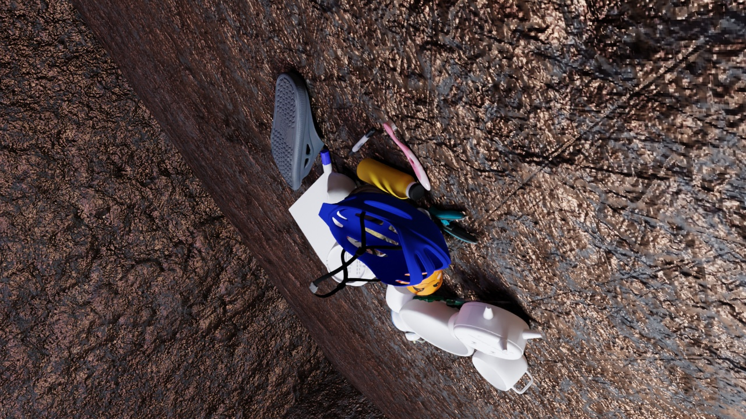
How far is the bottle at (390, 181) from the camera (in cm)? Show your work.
Edge pixels: (357, 165), (423, 195)
Actual size ≈ 12.7 cm
Size in the image = sqrt((423 - 357)^2 + (195 - 165)^2) = 72 px
Focal length ≈ 530 px
Distance from the camera = focal length * actual size / size in the image = 530 * 12.7 / 72 = 93.5 cm
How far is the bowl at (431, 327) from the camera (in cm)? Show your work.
Edge pixels: (399, 311), (474, 349)
Actual size ≈ 18.0 cm
Size in the image = sqrt((474 - 399)^2 + (349 - 311)^2) = 84 px
Distance from the camera = focal length * actual size / size in the image = 530 * 18.0 / 84 = 113.6 cm
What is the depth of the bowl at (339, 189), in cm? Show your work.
Edge pixels: (334, 172), (334, 203)
Actual size ≈ 6.6 cm
Size in the image = 203 - 172 = 31 px
Distance from the camera = focal length * actual size / size in the image = 530 * 6.6 / 31 = 112.8 cm
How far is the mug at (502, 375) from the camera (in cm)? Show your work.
Edge pixels: (477, 371), (532, 376)
Actual size ≈ 10.7 cm
Size in the image = sqrt((532 - 477)^2 + (376 - 371)^2) = 55 px
Distance from the camera = focal length * actual size / size in the image = 530 * 10.7 / 55 = 103.1 cm
